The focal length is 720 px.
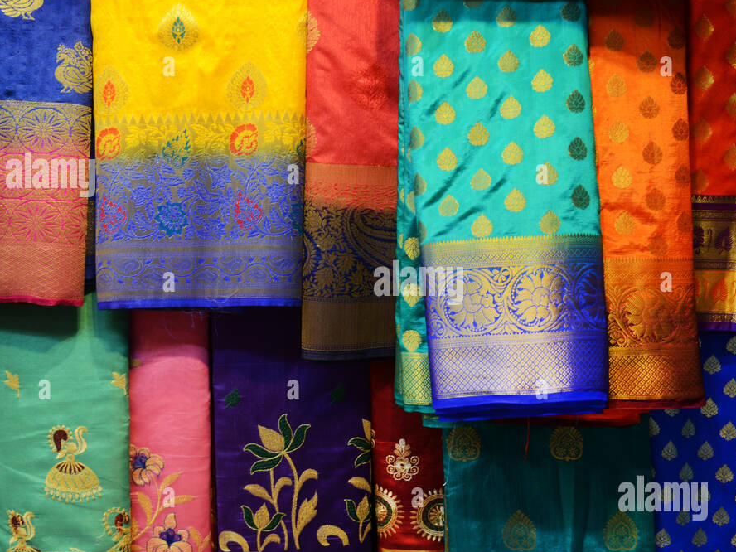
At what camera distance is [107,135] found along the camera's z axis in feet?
4.68

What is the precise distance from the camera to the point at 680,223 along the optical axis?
4.09ft

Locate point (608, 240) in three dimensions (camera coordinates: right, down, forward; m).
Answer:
(0.42, -0.06, 1.25)

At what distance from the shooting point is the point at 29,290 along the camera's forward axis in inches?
56.5

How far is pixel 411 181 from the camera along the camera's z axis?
129 centimetres

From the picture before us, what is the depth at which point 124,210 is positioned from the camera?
142cm

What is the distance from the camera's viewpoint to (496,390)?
1.18m

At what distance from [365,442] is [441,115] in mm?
682

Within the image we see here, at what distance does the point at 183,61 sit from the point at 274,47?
0.57 ft

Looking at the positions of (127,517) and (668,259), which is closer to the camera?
(668,259)

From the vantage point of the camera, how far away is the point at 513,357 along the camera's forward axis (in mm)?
1182

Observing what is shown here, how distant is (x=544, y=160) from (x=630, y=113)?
19 cm

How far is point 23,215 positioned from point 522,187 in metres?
0.94

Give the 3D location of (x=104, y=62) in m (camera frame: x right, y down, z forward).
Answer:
(-0.50, -0.40, 1.43)

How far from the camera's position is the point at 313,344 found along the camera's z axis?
135cm

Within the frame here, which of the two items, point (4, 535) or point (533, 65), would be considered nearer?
point (533, 65)

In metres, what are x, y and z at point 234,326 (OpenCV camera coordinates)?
(-0.27, 0.11, 1.52)

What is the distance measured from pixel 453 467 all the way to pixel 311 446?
30 centimetres

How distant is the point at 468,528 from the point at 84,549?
0.77 meters

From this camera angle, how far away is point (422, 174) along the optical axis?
1.25 metres

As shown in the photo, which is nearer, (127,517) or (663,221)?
(663,221)
